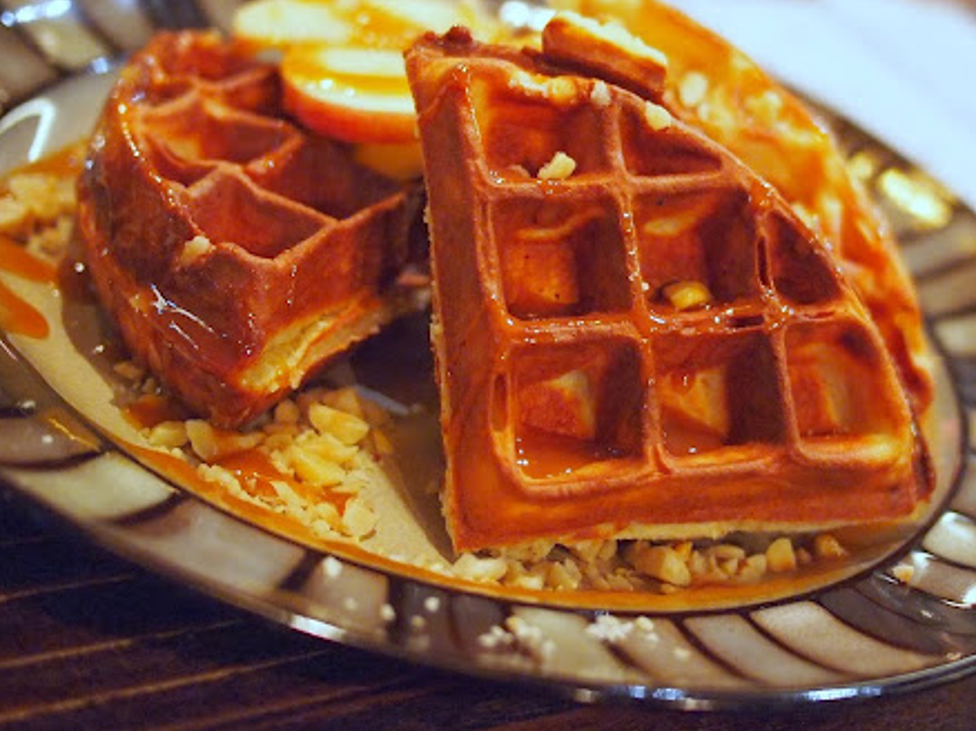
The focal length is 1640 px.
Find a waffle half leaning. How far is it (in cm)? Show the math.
Pixel: (633, 317)
Opposite edges: (411, 50), (816, 527)
Size in pixels = √((816 - 411)² + (527 - 50)²) = 626 px
Physical size ≈ 10.5 cm
Distance from the camera = focal length × physical size / size in pixels = 1640 × 10.5 / 626 = 27.5 cm
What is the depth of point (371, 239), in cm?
28.7
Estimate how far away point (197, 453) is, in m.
0.26
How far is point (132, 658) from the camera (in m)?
0.23
